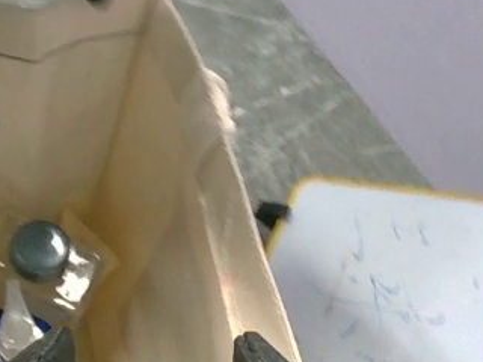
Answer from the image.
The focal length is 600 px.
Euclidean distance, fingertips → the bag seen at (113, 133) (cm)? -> Approximately 23.1 centimetres.
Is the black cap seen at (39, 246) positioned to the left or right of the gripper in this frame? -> Left.
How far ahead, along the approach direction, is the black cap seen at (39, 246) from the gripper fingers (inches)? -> Approximately 5.7 inches.
